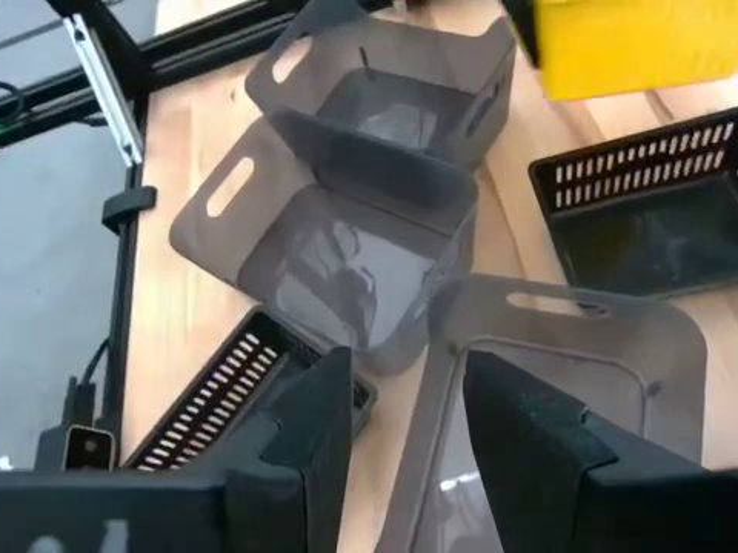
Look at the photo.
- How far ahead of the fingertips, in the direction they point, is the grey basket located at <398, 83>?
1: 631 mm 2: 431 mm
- 2
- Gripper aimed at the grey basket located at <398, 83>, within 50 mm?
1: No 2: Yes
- 1
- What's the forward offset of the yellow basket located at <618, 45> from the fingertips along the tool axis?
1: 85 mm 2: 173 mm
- 2
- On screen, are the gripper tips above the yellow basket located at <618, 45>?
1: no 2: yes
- 1
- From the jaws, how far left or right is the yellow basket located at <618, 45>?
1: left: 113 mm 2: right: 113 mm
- 2
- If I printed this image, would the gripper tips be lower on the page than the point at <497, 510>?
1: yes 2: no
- 2
